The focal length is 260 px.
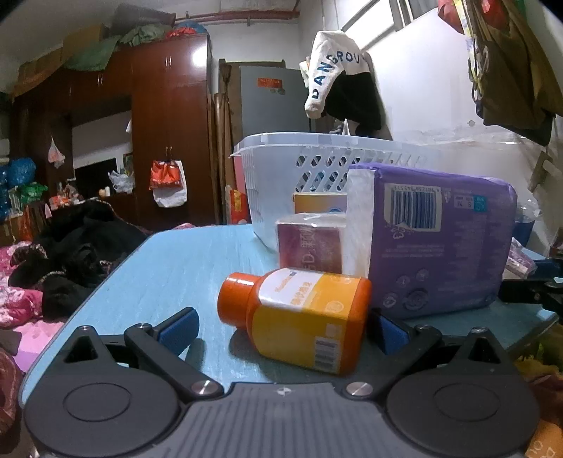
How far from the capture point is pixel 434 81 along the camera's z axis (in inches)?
33.84

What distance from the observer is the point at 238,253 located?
0.993ft

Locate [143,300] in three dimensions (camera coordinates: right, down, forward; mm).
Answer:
(-114, 42, 194)

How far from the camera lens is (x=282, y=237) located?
17.5 centimetres

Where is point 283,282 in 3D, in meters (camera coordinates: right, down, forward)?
(0.001, 0.016, 0.133)

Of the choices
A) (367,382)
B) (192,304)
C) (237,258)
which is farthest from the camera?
(237,258)

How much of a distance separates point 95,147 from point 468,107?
3522 mm

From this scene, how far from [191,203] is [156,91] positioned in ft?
4.013

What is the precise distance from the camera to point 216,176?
8.369ft

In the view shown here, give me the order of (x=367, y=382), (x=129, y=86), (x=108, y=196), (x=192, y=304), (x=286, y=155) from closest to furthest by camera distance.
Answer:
1. (x=367, y=382)
2. (x=192, y=304)
3. (x=286, y=155)
4. (x=129, y=86)
5. (x=108, y=196)

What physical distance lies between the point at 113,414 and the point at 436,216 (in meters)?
0.163

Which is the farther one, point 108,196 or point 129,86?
point 108,196

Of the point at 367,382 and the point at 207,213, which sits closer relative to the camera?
the point at 367,382

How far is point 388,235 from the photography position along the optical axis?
134 millimetres

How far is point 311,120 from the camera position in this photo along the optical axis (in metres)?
2.752

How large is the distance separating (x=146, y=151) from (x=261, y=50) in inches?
72.34

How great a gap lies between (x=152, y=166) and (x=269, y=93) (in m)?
1.465

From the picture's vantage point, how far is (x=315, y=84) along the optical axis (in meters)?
1.196

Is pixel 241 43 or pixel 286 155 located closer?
pixel 286 155

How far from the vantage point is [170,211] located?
2.397m

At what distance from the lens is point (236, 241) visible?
1.157ft

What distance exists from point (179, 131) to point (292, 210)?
2.404 meters

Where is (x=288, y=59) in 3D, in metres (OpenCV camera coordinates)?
(0.088, -2.317, 2.588)
